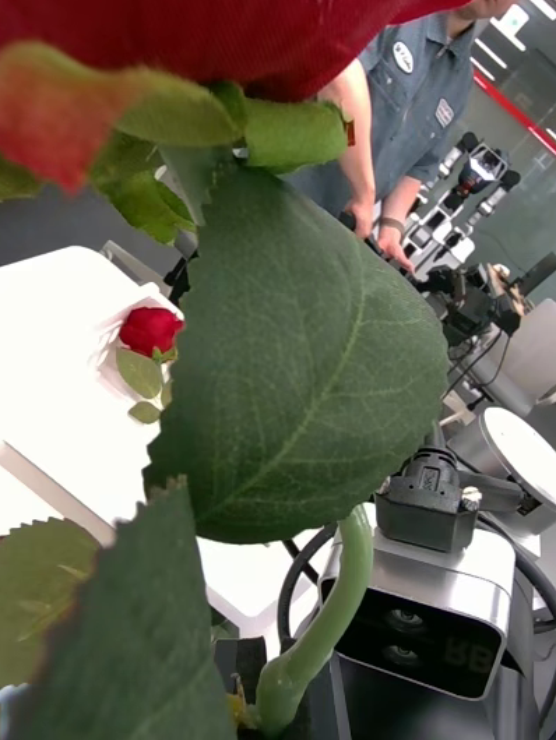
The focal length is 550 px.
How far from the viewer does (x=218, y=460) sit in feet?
0.22

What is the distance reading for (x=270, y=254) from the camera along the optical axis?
0.07 metres

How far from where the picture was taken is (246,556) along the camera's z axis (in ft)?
2.14

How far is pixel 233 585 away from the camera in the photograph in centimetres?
60.8

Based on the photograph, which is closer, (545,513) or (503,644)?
(503,644)

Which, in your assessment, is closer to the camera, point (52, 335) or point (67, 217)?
point (52, 335)

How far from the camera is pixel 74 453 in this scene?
1.983 feet

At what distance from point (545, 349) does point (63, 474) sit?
117.71 inches

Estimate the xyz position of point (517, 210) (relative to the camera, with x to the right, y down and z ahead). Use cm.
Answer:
(172.4, -115.3, 395.9)

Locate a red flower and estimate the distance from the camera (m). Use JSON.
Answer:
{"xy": [148, 328], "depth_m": 0.671}

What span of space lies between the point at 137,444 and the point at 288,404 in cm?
63.5

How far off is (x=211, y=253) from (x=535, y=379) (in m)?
3.33

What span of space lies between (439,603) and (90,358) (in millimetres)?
616

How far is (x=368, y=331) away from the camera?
77 millimetres

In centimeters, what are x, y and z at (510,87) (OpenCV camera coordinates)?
(160.6, -195.8, 380.4)

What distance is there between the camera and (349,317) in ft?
0.25

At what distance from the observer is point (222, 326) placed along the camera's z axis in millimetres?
69

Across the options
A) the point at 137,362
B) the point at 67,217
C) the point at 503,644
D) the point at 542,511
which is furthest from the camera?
the point at 67,217
